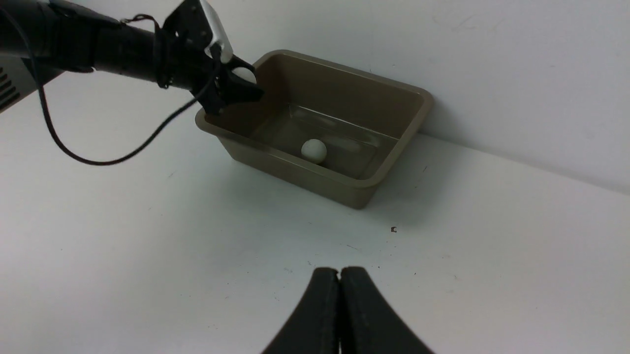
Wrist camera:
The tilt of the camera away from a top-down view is 43 deg.
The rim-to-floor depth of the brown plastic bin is 9.6 cm.
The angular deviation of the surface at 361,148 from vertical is 90 deg.
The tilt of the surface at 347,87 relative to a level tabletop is 89 deg.
